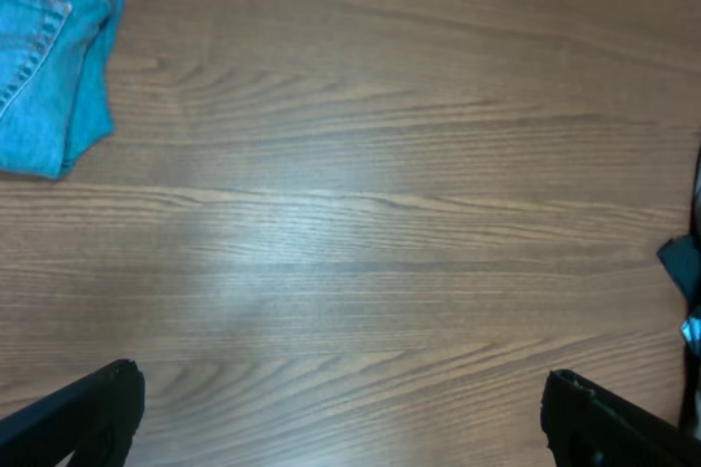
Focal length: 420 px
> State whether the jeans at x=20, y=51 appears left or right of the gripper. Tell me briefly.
Going by the photo, left.
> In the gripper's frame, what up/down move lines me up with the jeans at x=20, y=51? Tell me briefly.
It's 0.058 m up.
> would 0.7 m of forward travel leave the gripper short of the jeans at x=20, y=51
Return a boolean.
False
